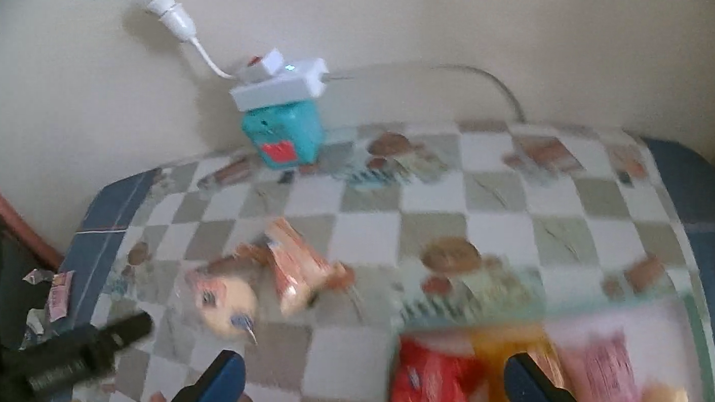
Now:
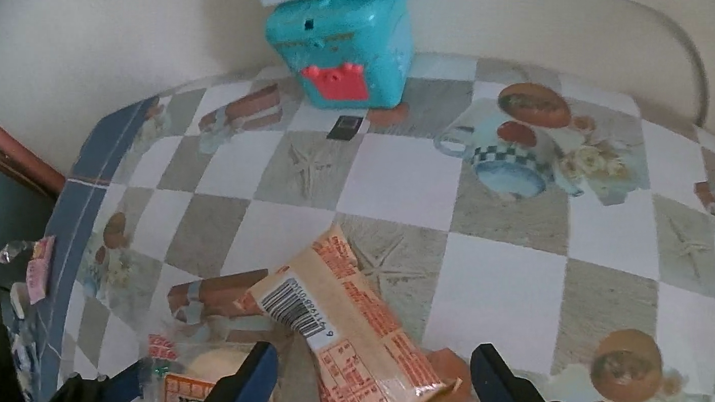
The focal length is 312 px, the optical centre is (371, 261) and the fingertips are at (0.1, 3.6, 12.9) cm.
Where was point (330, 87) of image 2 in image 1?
[277, 155]
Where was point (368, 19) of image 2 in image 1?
[291, 117]
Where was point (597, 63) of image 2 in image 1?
[428, 109]
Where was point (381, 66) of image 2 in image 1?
[301, 141]
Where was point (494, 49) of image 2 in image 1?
[368, 119]
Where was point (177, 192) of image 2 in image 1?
[187, 223]
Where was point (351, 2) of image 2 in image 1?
[282, 109]
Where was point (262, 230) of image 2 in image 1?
[244, 231]
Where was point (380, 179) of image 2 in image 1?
[305, 198]
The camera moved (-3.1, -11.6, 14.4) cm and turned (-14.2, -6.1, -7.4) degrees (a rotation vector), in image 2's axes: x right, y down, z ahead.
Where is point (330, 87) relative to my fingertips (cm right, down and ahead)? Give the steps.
Match in image 1: (277, 155)
Lens distortion: significant, but it mostly cancels in the depth
Without the rotation = (277, 155) rotated by (14.2, 6.1, 7.4) degrees = (324, 52)
Shift in y = 52 − 87 = -35 px
Pixels from centre = 52 − 261 = -209 px
Depth = (focal length × move down − pixels from centre × move ahead) / shift = (312 × (-11.6) − (-209) × 14.4) / (-35) = (-3619.2 − (-3009.6)) / (-35) = -609.6 / (-35) = 17.4 cm
Right of the camera ≈ -2.6 cm
Down from the camera ≈ -11.0 cm
Offset = (right, down, depth) − fingertips = (-2.6, -11.0, 17.4) − (0.1, 3.6, 12.9) = (-2.7, -14.6, 4.5) cm
Is that point where the fingertips would close? no
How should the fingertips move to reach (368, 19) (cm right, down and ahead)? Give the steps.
Match in image 1: (291, 117)
Lens distortion: too large to triangulate
Estimated depth ≈ 12.6 cm
Right of the camera ≈ -0.2 cm
Down from the camera ≈ -12.6 cm
Offset = (right, down, depth) − fingertips = (-0.2, -12.6, 12.6) − (0.1, 3.6, 12.9) = (-0.3, -16.2, -0.3) cm
Is that point where the fingertips would close? no
